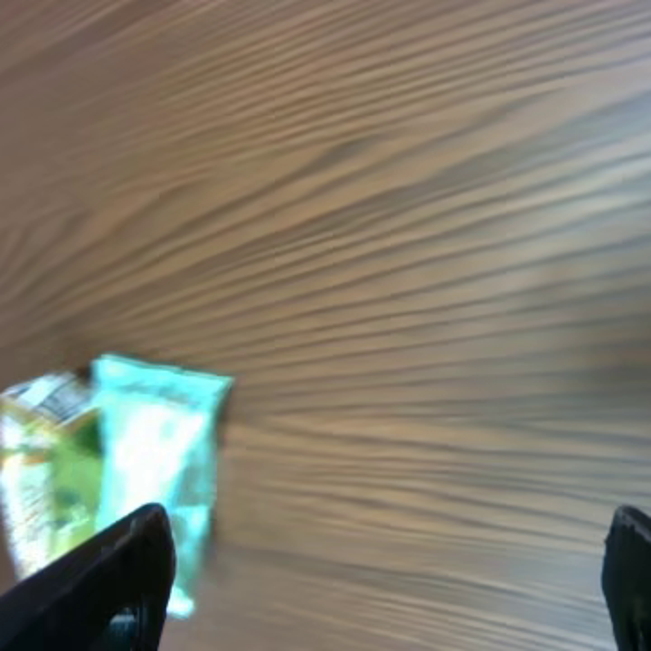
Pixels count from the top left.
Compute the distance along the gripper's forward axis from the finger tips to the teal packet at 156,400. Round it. approx. 0.19 meters
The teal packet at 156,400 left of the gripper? yes
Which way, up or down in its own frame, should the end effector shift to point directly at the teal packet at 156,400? down
